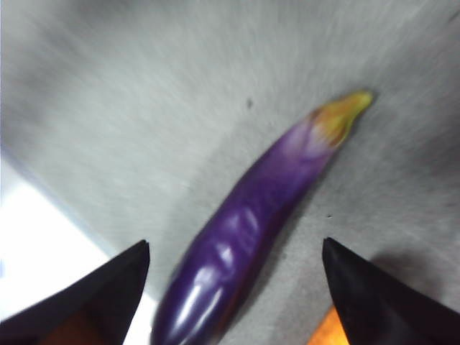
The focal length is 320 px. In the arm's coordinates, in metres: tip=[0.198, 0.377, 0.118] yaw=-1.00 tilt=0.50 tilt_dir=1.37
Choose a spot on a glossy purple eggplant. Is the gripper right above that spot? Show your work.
Glossy purple eggplant: pixel (211, 283)
Spot straight below the gripper: (279, 220)
Offset right in the image ≈ -0.032 m
Offset up in the image ≈ -0.034 m
Image right, in the arm's axes = (cos(yaw), sin(yaw)) = (cos(-1.00), sin(-1.00)) = (0.540, -0.841)
Image up, in the arm's axes = (-sin(yaw), cos(yaw)) = (0.841, 0.540)
Move = offset right × image right + offset up × image up = -0.032 × (0.540, -0.841) + (-0.034) × (0.841, 0.540) = (-0.046, 0.009) m
Target = tip + move = (0.198, 0.377) + (-0.046, 0.009) = (0.152, 0.386) m
Length of the move = √((-0.046)² + 0.009²) = 0.047 m
Lined up (within 0.02 m)? 0.047 ≥ 0.02, so no
